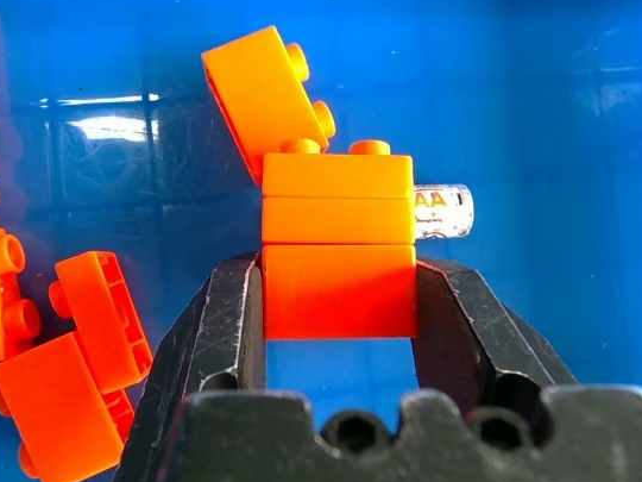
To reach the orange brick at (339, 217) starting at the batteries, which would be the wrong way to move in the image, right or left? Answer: Right.
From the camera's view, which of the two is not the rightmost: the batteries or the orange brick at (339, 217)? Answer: The orange brick.
